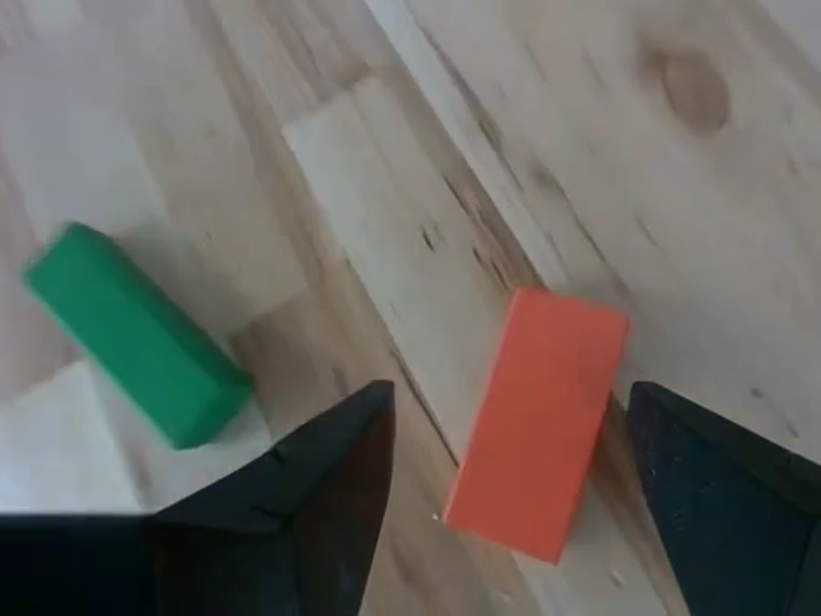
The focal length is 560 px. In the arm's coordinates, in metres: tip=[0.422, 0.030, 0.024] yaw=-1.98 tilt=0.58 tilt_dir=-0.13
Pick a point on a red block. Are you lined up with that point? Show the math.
Red block: pixel (537, 423)
Spot straight below the gripper: (532, 413)
Offset right in the image ≈ 0.001 m
Offset up in the image ≈ -0.003 m
Image right, in the arm's axes = (cos(yaw), sin(yaw)) = (cos(-1.98), sin(-1.98)) = (-0.398, -0.917)
Image up, in the arm's axes = (-sin(yaw), cos(yaw)) = (0.917, -0.398)
Move = offset right × image right + offset up × image up = 0.001 × (-0.398, -0.917) + (-0.003) × (0.917, -0.398) = (-0.003, 0.000) m
Goal = tip + move = (0.422, 0.030) + (-0.003, 0.000) = (0.419, 0.030) m
Length of the move = √((-0.003)² + 0.000²) = 0.003 m
Lined up (within 0.02 m)? 0.003 < 0.02, so yes
